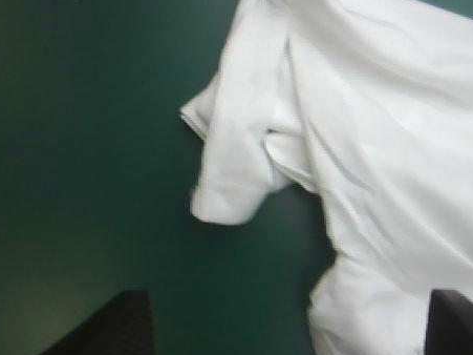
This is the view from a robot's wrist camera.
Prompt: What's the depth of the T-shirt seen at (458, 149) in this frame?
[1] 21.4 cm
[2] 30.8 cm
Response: [2] 30.8 cm

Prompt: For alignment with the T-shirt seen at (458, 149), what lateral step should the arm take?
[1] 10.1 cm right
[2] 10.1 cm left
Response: [1] 10.1 cm right

